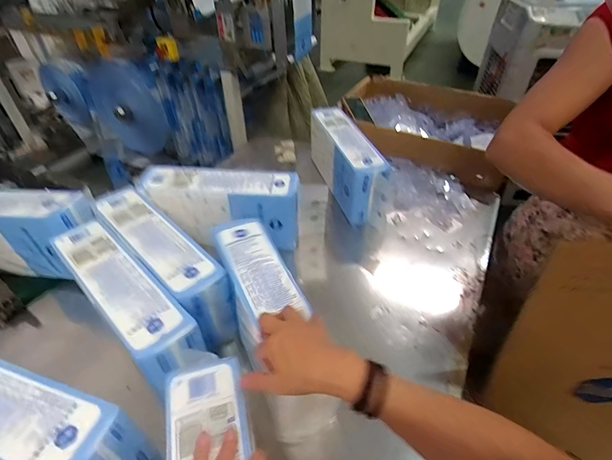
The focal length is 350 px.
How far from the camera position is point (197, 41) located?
137.4 cm

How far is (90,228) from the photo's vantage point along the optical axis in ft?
2.063

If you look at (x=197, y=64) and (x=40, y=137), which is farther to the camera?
(x=40, y=137)

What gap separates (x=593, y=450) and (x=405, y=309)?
24.99 inches

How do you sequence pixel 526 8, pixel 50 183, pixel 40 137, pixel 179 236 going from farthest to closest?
1. pixel 40 137
2. pixel 50 183
3. pixel 526 8
4. pixel 179 236

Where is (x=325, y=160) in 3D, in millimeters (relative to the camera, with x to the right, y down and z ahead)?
(55, -192, 981)

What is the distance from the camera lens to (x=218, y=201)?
2.372ft

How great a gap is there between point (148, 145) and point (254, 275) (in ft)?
5.594

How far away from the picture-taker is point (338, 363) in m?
0.375

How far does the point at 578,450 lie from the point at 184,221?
1.093 metres

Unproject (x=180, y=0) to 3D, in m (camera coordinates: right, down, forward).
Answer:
(-0.447, -0.815, 1.253)

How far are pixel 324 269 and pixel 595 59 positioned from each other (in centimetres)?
65.3

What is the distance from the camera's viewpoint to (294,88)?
158.6 centimetres

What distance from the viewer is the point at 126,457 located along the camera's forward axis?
44.9 centimetres

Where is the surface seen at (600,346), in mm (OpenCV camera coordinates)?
(574, 226, 687)

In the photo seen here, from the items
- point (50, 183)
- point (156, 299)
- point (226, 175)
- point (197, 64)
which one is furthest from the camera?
point (50, 183)

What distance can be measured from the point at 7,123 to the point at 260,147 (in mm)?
1755

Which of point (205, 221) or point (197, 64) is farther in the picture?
point (197, 64)

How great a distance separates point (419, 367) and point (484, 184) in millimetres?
592

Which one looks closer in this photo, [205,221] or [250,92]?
[205,221]

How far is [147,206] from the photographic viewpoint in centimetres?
67.4

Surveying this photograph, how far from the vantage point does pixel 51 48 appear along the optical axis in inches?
86.83

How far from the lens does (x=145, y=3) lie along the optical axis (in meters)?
1.342
